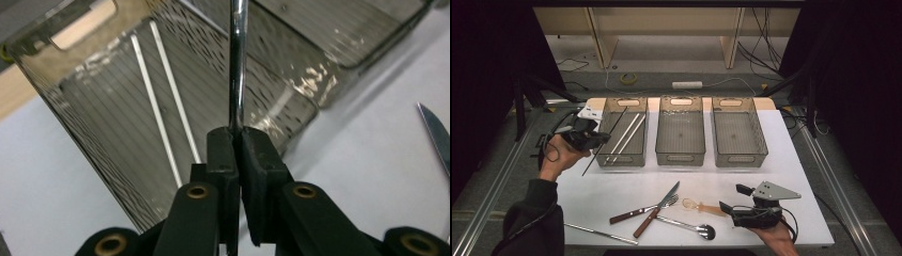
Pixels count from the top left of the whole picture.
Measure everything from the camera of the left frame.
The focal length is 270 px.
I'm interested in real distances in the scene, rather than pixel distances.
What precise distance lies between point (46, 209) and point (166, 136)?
0.467ft

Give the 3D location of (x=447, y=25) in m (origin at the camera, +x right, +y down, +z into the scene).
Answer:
(0.249, -0.115, 0.309)

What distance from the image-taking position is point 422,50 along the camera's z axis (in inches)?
11.76

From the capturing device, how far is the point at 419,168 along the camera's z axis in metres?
0.251

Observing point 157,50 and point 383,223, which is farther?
point 157,50

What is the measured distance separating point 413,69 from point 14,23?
1.737 metres

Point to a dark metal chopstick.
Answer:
[235, 57]

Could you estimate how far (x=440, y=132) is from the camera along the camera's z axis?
0.261 meters

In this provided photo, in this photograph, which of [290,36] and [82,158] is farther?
[82,158]

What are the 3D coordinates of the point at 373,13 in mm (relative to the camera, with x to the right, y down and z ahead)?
(175, -135, 321)

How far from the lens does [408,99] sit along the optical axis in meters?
0.278

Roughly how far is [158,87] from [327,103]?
182mm

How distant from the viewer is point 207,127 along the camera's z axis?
0.281 m

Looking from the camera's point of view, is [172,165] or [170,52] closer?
[172,165]

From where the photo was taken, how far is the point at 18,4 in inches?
54.81

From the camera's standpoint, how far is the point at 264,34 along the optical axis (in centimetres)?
26.6

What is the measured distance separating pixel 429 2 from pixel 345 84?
3.72 inches

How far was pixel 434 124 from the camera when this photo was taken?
0.867 feet
